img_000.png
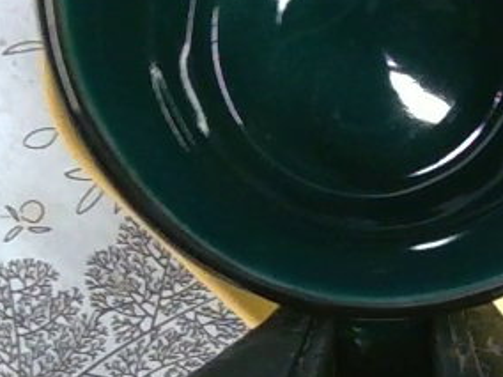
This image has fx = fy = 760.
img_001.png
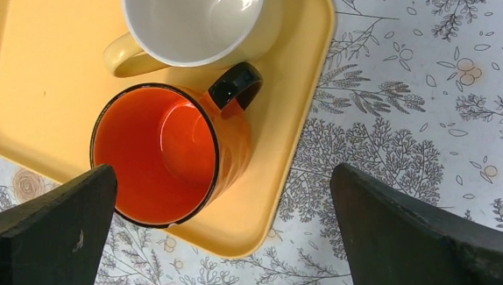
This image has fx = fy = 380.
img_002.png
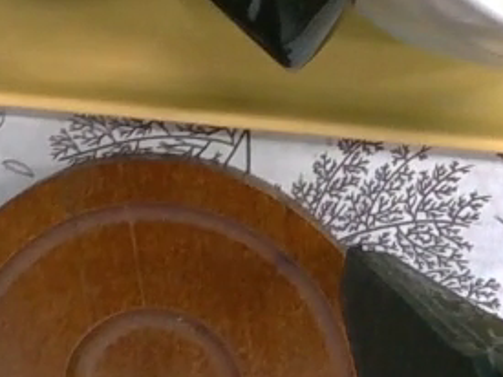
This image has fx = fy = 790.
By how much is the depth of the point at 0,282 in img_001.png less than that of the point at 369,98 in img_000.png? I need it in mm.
66 millimeters
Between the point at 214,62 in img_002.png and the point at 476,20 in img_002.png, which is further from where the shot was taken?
the point at 214,62 in img_002.png
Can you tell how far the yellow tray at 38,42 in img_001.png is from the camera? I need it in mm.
337 millimeters
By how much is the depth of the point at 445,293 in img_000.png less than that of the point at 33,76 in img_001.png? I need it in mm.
245 millimeters
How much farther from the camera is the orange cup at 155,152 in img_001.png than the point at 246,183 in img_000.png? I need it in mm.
167 millimeters
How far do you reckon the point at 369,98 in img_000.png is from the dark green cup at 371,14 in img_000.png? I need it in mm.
15 millimeters
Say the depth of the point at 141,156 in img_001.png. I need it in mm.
283 millimeters
